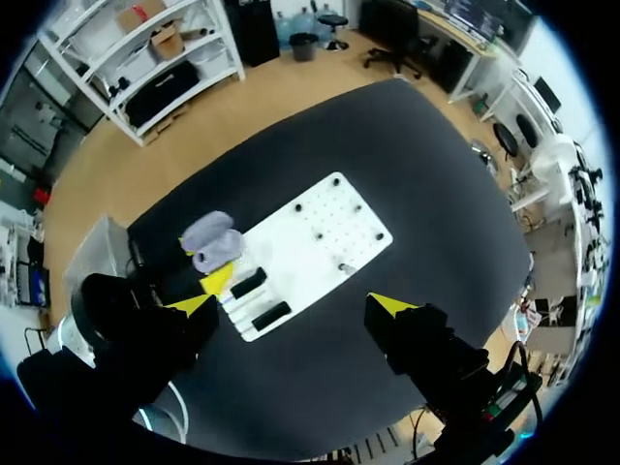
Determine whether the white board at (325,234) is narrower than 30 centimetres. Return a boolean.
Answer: true
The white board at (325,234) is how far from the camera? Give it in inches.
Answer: 13.1 inches
